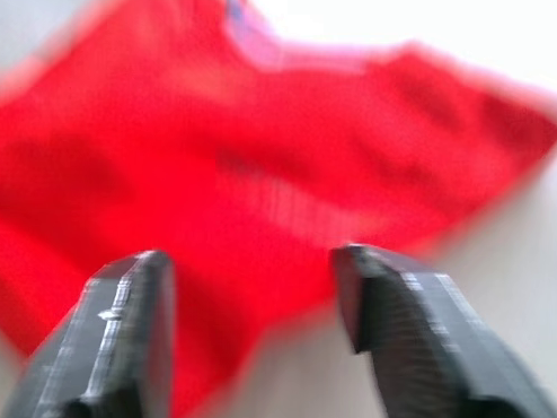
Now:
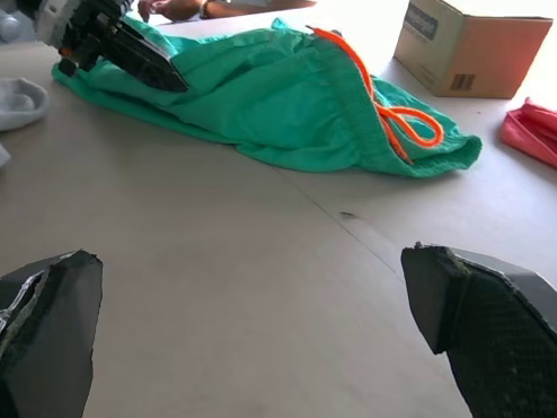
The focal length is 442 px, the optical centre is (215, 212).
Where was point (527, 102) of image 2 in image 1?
out of view
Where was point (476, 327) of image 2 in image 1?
on the gripper
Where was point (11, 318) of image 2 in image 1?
on the gripper
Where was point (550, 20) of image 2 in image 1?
out of view
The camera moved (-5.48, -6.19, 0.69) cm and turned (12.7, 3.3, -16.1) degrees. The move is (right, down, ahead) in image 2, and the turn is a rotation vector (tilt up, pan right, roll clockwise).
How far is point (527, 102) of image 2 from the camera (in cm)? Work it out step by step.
In image 1: out of view, so can't triangulate
Estimated depth ~ 42.1 cm
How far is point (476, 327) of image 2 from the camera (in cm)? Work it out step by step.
In image 1: it moves with the camera, so can't triangulate
Estimated depth ~ 7.7 cm
